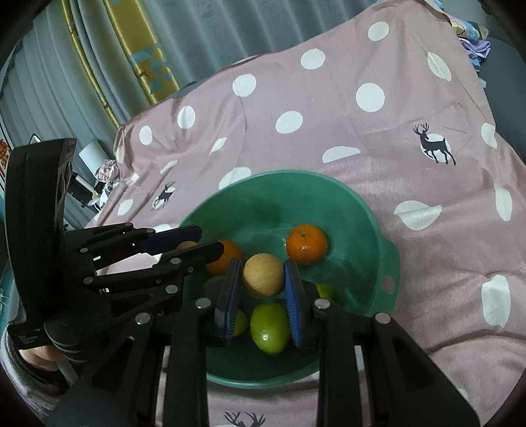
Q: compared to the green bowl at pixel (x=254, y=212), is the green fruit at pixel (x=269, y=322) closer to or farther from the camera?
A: closer
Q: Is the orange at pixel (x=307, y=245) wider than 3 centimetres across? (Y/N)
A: Y.
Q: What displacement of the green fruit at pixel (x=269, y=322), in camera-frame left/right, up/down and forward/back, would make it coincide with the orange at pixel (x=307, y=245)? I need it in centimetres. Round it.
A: right by 4; up by 6; forward by 4
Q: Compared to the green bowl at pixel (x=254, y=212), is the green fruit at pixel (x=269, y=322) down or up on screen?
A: down
